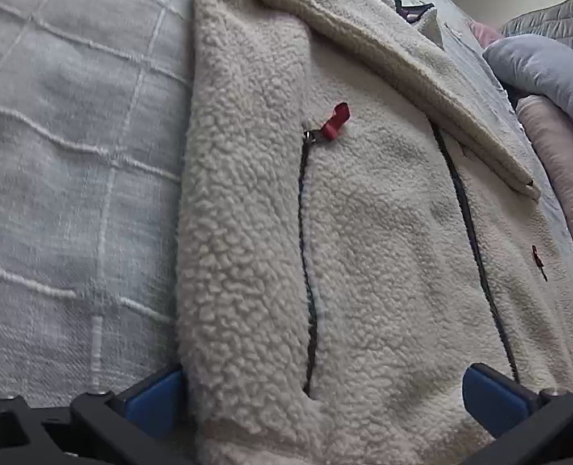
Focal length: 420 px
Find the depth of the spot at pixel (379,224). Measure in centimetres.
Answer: Around 24.5 centimetres
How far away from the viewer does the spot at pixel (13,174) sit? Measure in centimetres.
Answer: Around 12.9 centimetres
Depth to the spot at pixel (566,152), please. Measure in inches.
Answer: Around 35.1 inches
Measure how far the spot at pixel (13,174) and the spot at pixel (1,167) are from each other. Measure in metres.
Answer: Around 0.006 metres
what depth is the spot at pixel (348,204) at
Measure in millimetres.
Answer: Around 234 millimetres
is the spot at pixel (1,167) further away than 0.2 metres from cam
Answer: Nope
